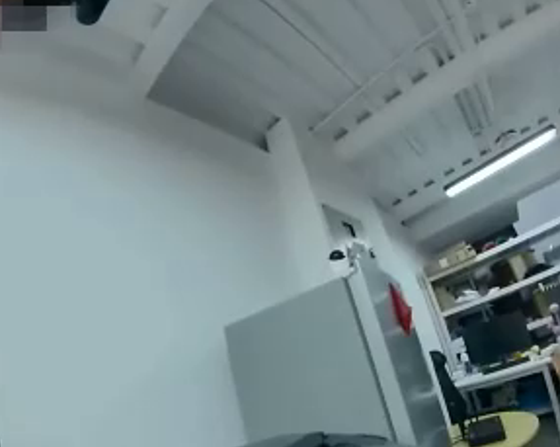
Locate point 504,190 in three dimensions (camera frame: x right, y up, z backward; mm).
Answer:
(2709, 523, -3080)

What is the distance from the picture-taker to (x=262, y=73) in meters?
1.843

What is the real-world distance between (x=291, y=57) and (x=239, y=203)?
3.179ft

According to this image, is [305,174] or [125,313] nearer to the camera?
[125,313]

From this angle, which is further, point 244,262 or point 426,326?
point 426,326

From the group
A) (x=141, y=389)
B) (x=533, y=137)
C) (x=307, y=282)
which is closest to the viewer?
(x=141, y=389)

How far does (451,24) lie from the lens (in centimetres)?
164.4

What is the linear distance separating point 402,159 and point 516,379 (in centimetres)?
264.7

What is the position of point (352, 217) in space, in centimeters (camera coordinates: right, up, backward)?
(49.2, 4.9, -201.4)

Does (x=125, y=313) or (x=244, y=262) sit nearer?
(x=125, y=313)

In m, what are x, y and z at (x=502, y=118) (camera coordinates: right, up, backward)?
(2.146, 1.156, -2.479)

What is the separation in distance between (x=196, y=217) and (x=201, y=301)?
1.344 ft

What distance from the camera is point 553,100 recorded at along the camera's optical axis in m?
2.279

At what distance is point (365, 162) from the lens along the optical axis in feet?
9.348

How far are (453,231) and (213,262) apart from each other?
3.592 metres

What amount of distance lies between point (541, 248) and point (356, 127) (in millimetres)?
3004

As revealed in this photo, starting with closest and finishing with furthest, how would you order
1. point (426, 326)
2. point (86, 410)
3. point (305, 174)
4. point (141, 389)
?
point (86, 410) → point (141, 389) → point (305, 174) → point (426, 326)

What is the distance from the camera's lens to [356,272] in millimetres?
762

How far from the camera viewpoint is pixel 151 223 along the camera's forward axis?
117.9 cm

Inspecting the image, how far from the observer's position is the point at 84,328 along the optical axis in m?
0.792

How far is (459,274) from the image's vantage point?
10.323ft

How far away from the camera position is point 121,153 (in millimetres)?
1262

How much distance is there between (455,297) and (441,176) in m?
1.487
